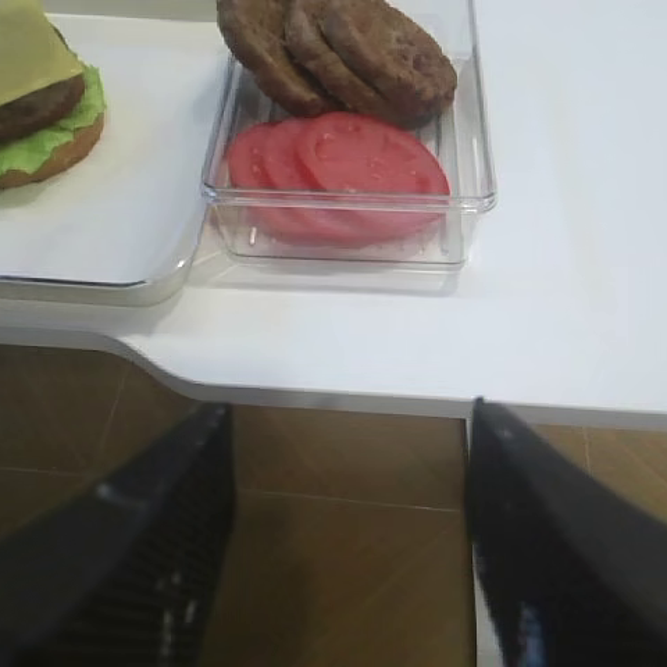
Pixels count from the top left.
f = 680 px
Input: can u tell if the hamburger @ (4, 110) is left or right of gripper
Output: left
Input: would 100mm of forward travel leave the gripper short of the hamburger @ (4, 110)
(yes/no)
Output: yes
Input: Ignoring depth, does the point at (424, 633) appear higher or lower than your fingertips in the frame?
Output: lower
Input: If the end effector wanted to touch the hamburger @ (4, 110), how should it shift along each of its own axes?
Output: 171mm left, 36mm up and 251mm forward
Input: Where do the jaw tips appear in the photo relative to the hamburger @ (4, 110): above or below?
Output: below
